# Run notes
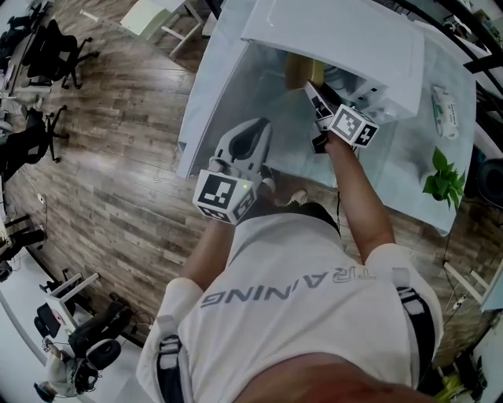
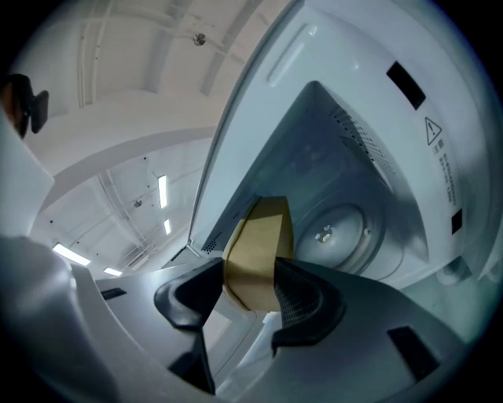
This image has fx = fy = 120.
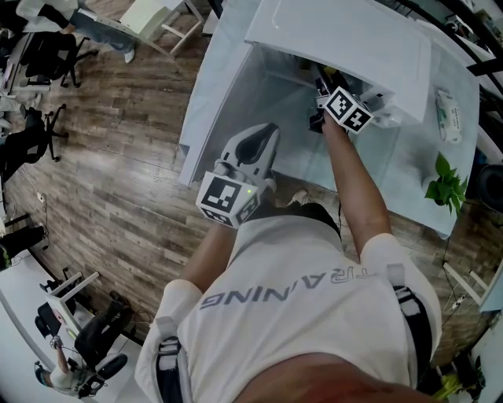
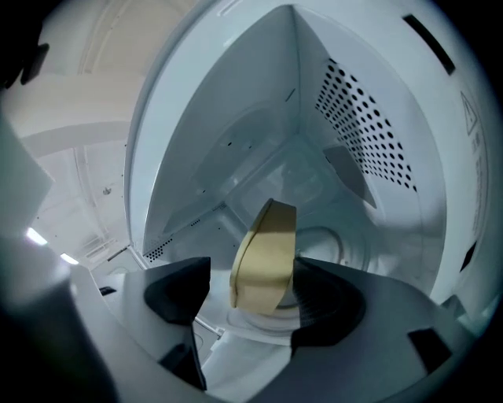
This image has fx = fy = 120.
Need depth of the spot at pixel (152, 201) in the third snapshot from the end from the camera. It's about 3.63 metres away.
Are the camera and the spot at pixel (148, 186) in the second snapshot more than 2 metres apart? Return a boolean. True
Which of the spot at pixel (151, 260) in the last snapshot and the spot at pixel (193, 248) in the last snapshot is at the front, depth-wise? the spot at pixel (151, 260) in the last snapshot
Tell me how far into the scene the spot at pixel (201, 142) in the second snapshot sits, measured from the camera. Close to 4.02 metres.
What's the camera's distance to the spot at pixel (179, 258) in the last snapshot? About 0.20 metres from the camera.
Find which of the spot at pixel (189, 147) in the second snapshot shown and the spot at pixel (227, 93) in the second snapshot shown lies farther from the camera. Farther: the spot at pixel (189, 147) in the second snapshot shown
